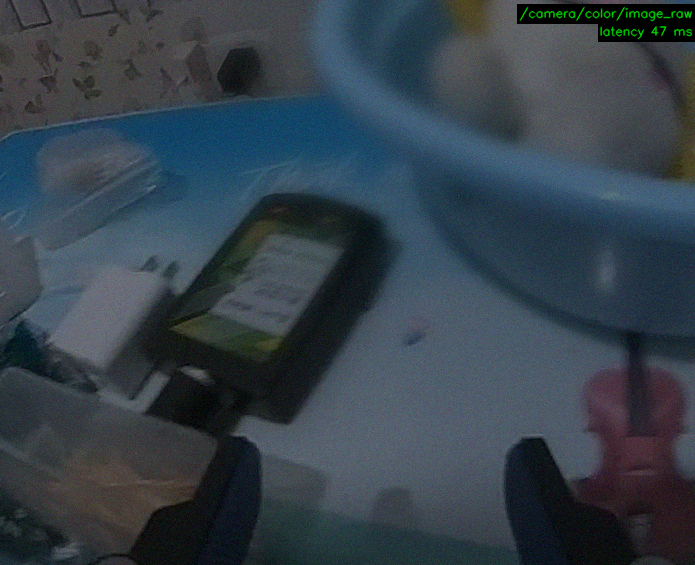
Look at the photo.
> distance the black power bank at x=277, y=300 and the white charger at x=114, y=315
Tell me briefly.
That's roughly 64 millimetres.
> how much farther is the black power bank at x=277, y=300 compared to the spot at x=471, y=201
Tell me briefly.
Around 32 millimetres deeper.
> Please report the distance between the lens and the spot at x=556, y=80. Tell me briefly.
It's about 159 millimetres away.
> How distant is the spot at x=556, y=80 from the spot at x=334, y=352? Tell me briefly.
I get 119 millimetres.
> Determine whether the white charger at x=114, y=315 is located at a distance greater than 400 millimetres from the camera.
no
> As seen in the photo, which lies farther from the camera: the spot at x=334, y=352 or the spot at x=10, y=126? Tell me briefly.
That would be the spot at x=10, y=126.
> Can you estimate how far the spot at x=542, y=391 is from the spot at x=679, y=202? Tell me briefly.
Close to 99 millimetres.
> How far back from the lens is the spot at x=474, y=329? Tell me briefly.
The depth is 217 millimetres.
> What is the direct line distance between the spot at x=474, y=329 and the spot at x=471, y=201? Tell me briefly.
53 millimetres or so.
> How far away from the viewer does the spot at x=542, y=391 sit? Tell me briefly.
195 millimetres.
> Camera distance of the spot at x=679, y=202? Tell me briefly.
Depth: 111 millimetres.
